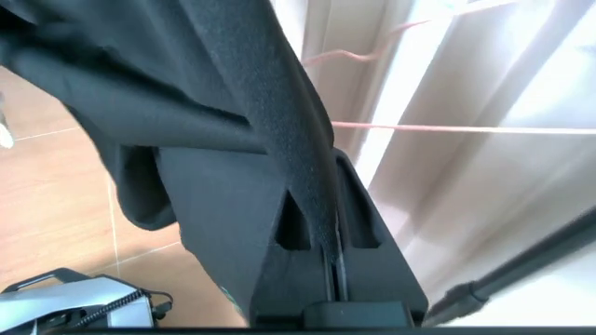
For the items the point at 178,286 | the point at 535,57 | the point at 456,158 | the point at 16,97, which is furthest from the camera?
the point at 16,97

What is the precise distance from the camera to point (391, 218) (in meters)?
0.859

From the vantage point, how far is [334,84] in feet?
2.949

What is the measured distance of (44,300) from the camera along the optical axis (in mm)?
765

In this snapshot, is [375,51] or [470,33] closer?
[470,33]

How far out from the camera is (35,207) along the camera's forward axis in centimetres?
116.9

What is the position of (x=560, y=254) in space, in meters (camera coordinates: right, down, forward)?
(0.212, 0.070, 0.237)

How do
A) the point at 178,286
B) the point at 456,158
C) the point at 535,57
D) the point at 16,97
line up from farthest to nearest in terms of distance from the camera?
1. the point at 16,97
2. the point at 178,286
3. the point at 456,158
4. the point at 535,57

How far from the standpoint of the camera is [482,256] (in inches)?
23.75

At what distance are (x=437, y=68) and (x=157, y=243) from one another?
1107 mm

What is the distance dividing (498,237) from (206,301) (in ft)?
2.950

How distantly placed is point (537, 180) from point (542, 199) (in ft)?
0.101

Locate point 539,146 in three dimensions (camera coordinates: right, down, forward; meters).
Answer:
(0.368, -0.031, 0.446)

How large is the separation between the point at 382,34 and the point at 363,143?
28.5 cm

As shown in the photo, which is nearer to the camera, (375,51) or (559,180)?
(559,180)

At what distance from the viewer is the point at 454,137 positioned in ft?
1.923

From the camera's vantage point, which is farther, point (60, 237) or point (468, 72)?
point (60, 237)

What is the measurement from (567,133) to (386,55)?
15.83 inches

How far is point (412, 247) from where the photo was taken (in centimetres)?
80.5

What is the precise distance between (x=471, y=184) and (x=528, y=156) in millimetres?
122

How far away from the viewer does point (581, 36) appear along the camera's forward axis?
1.231ft

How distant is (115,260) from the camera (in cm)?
109.4

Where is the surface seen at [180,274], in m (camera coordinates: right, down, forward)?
(-0.421, 0.388, 1.081)
